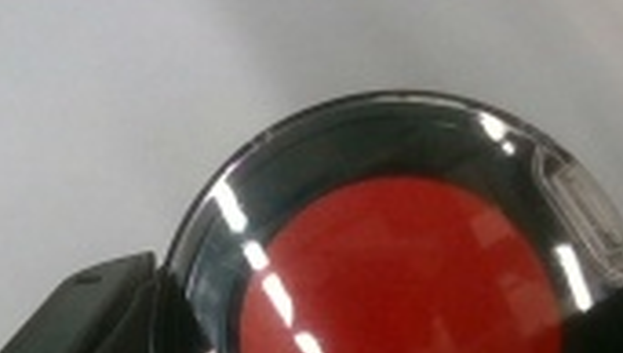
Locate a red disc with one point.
[395, 332]
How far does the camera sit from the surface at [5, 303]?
Roughly 21.1 centimetres
